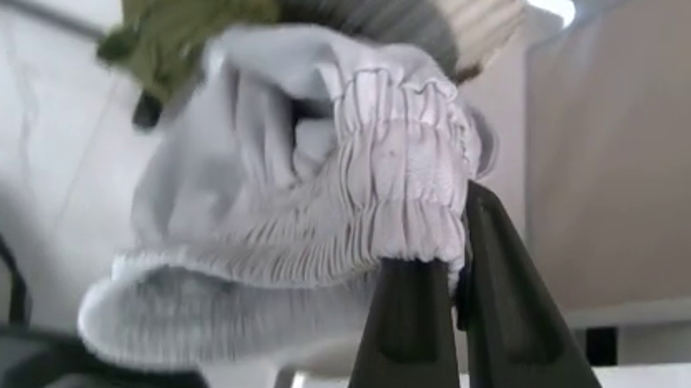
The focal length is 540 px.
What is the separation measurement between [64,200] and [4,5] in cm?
34.3

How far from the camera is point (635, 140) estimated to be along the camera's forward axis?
1.141 m

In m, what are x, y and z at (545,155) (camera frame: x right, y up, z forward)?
(0.517, 0.100, 1.348)

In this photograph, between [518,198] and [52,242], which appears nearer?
[52,242]

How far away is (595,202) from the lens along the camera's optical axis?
1.180 meters

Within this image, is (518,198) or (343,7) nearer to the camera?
(343,7)

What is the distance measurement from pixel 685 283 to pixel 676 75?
471 millimetres

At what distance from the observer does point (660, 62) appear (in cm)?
116.0

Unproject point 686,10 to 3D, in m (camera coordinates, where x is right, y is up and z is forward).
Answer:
(0.778, 0.420, 1.154)

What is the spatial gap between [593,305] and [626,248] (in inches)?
5.50

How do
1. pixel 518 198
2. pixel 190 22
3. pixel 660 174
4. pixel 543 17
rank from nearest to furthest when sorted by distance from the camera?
pixel 190 22, pixel 660 174, pixel 518 198, pixel 543 17

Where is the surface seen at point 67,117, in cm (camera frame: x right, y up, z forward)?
(-45.7, 12.6, 93.6)

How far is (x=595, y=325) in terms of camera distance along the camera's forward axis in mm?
1046

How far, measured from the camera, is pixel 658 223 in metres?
1.027

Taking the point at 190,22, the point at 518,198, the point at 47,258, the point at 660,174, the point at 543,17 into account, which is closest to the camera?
the point at 190,22

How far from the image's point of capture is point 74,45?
0.973 m

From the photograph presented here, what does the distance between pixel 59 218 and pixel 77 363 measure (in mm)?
557

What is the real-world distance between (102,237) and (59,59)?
0.314 m

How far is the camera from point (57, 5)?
0.980m

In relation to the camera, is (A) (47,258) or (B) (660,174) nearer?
(A) (47,258)

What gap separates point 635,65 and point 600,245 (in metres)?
0.449

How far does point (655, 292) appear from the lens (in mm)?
983

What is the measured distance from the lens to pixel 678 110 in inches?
42.32
